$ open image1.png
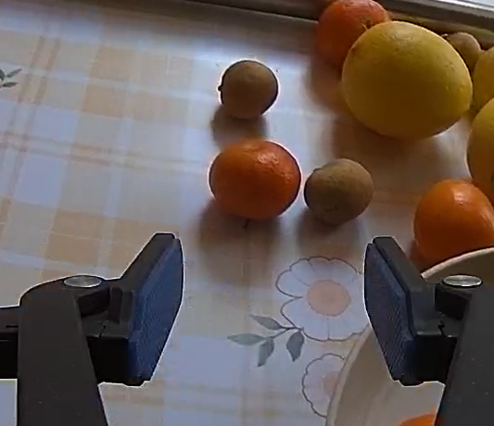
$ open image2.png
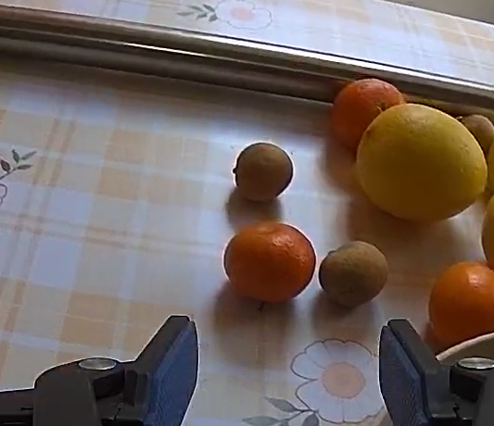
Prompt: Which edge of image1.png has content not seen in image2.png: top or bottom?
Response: bottom

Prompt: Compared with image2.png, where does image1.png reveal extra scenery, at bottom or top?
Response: bottom

